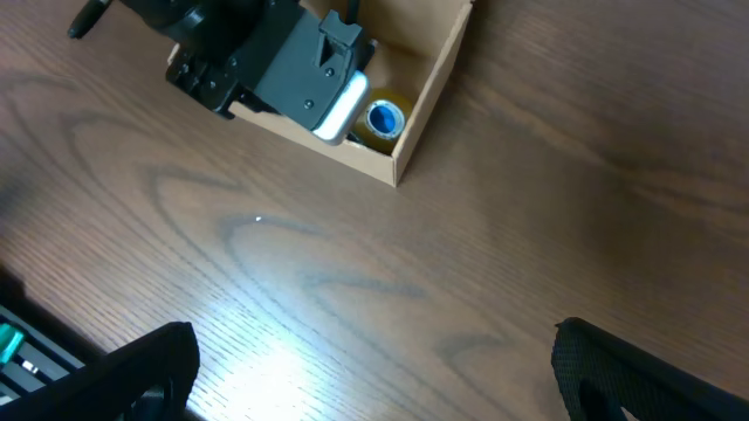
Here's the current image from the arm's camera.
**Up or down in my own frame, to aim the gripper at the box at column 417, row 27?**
up

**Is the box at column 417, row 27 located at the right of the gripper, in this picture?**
yes

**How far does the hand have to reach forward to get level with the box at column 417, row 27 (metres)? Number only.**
0.297

